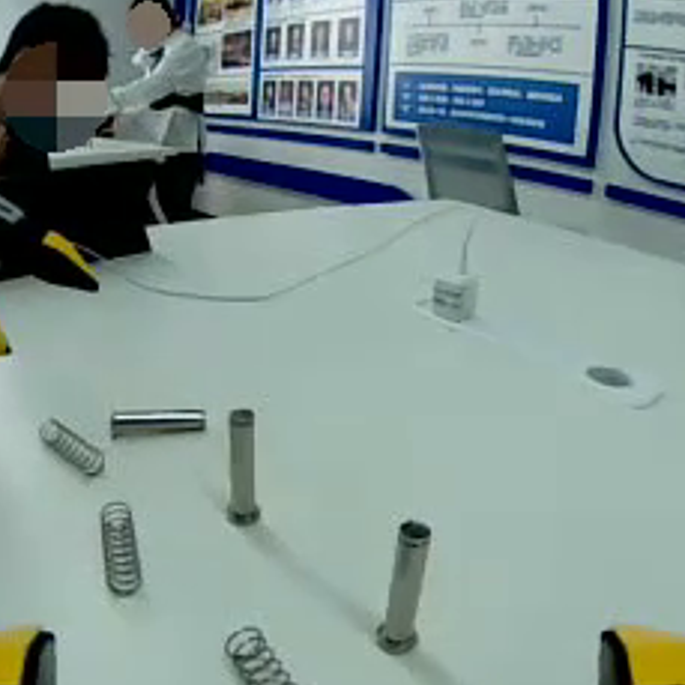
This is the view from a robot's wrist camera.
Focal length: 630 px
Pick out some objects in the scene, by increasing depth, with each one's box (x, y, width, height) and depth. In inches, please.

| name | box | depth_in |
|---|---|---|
| metal pin | [374, 520, 57, 135] | 8.7 |
| metal spring | [99, 503, 45, 92] | 10.0 |
| metal pin | [227, 410, 33, 116] | 11.6 |
| metal spring | [39, 419, 66, 57] | 13.4 |
| metal pin | [111, 410, 95, 30] | 14.2 |
| white power adapter | [431, 272, 48, 51] | 22.5 |
| gray mesh chair | [416, 123, 101, 92] | 83.5 |

